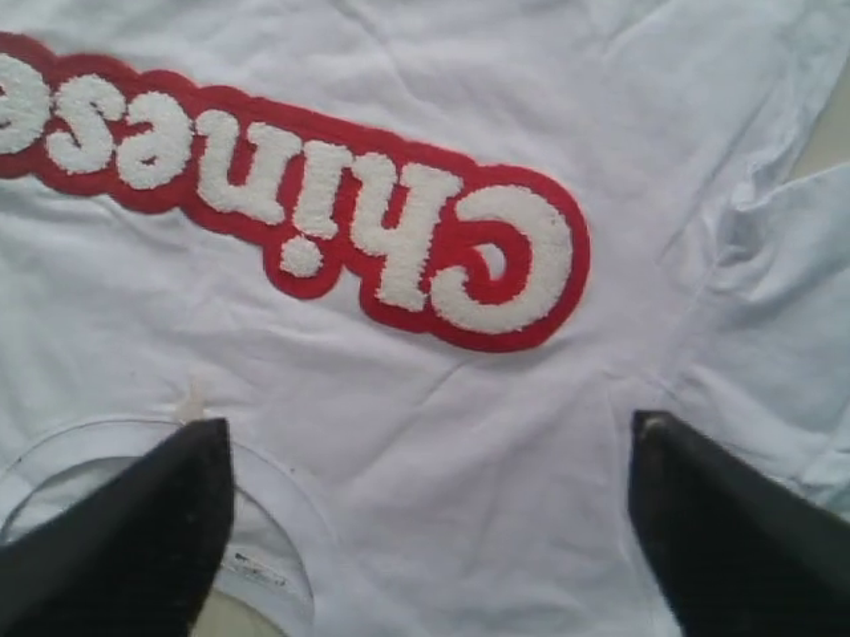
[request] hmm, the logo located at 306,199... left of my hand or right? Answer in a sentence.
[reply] To bring the tool in line with the logo located at 306,199, nudge it left.
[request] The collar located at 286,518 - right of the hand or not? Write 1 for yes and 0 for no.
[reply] 0
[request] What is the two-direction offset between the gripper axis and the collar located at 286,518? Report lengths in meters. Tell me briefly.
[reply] It's 0.069 m left and 0.148 m down.
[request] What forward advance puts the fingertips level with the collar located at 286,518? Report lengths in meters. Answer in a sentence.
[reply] Along the gripper's pointing direction, the collar located at 286,518 lies ahead of the fingertips by 0.163 m.
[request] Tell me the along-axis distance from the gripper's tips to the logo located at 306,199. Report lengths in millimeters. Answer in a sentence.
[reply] The forward offset of the logo located at 306,199 from the gripper's fingertips along the gripper's axis is 200 mm.
